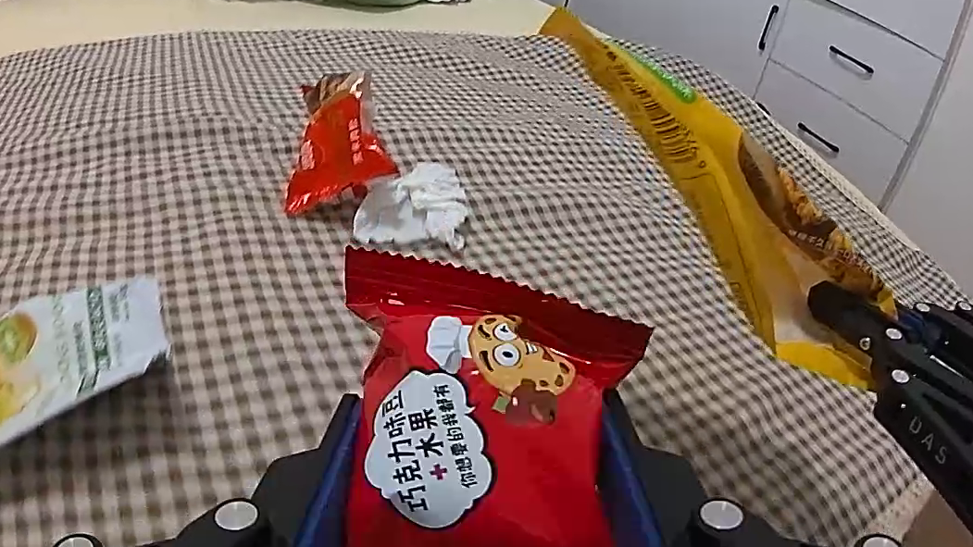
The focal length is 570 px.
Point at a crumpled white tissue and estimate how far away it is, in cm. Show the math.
Location: (415, 214)
Edges: (362, 202), (471, 208)
Span in the image = √((471 − 362)² + (208 − 202)²) = 109 px
True span ≈ 7.5 cm
Depth = focal length × true span / span in the image = 570 × 7.5 / 109 = 39.2 cm
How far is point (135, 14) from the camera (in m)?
0.772
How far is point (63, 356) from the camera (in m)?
0.233
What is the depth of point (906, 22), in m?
0.860
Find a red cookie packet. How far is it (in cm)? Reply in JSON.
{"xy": [484, 459], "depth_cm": 9.4}
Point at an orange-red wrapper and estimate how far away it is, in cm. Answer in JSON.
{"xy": [336, 149], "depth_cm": 39.0}
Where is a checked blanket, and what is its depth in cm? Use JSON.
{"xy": [68, 163], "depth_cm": 37.3}
